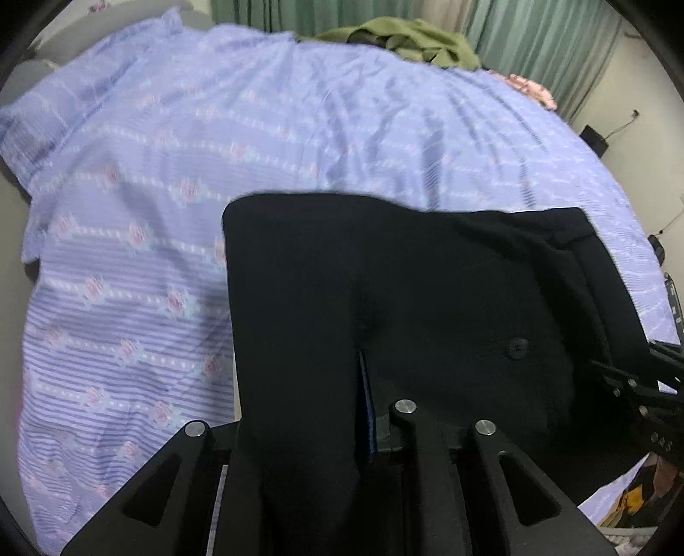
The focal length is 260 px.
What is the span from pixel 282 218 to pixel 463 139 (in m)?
0.359

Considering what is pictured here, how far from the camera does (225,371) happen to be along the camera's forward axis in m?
0.176

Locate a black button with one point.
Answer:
(516, 349)

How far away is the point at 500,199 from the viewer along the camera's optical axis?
11.23 inches

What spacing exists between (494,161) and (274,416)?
43.2 cm

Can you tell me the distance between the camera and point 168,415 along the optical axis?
0.471 feet

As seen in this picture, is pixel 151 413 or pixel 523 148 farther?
pixel 523 148

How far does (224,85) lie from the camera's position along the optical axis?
0.711ft

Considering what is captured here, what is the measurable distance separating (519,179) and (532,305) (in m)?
0.273

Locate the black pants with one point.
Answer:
[406, 291]

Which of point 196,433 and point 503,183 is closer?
point 196,433

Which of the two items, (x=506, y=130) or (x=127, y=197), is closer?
(x=127, y=197)

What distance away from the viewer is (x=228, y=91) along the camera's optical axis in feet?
0.707

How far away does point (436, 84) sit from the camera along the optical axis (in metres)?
0.478

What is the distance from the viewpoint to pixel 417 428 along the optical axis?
6.9 cm

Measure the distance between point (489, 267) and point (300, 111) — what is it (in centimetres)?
27.5

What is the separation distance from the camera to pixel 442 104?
40.2 centimetres

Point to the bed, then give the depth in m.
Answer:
[299,128], 0.255 m

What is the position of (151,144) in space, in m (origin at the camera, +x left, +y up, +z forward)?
(0.161, 0.125, 0.159)

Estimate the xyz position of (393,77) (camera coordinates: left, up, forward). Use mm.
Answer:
(-130, 502, 464)

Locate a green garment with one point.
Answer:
[410,41]
